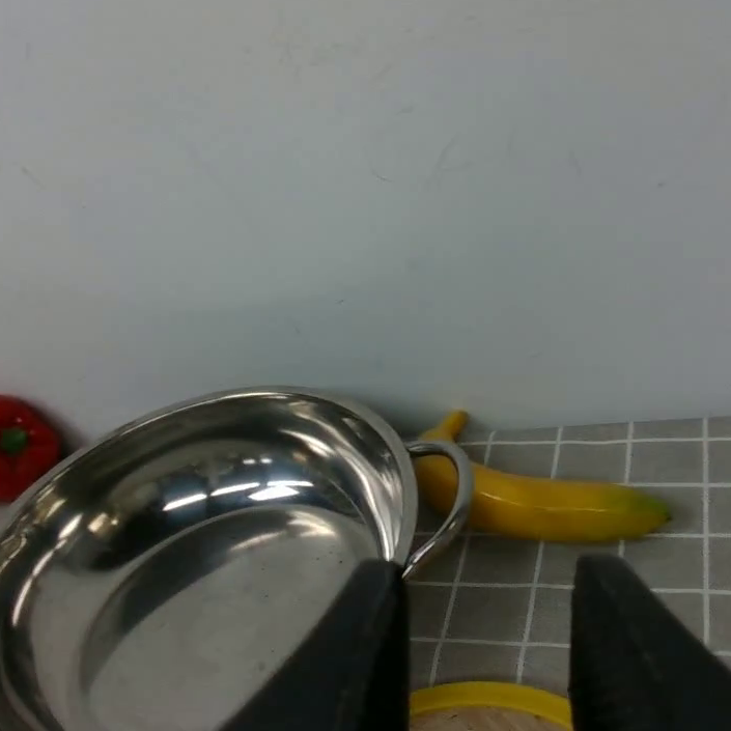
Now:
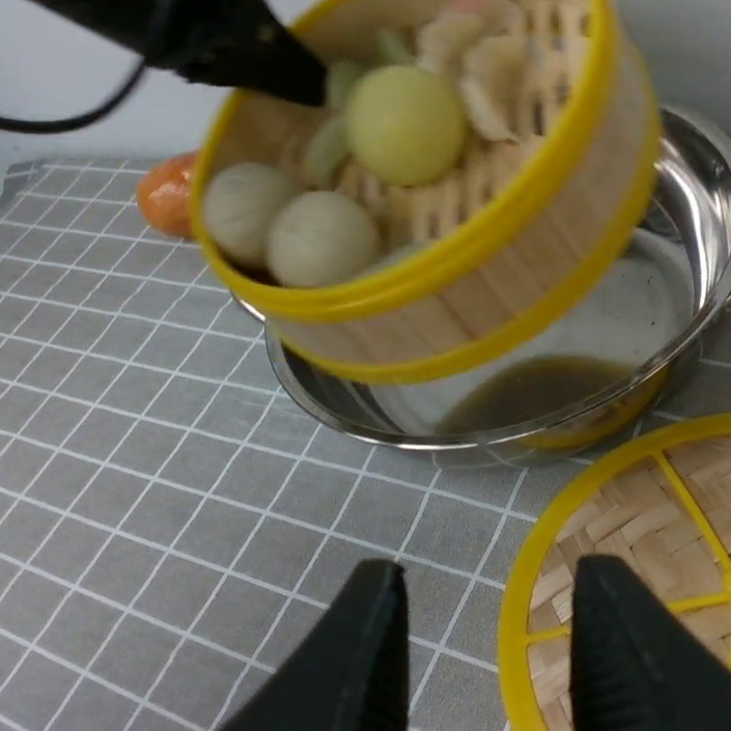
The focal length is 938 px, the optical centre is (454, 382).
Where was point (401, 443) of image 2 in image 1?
out of view
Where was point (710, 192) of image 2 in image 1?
[379, 471]
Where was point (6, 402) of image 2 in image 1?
out of view
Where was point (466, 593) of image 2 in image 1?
out of view
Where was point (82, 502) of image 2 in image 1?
out of view
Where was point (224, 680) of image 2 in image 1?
out of view
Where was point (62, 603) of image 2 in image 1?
out of view
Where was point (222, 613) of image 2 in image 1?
out of view
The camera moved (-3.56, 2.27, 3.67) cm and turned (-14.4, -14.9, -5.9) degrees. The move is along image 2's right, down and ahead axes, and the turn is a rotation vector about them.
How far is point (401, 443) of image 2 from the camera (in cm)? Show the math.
Same point in image 1: out of view, so can't triangulate
Estimated depth ≈ 45.9 cm
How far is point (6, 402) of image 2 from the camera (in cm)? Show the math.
Same point in image 1: out of view, so can't triangulate
Estimated depth ≈ 69.7 cm
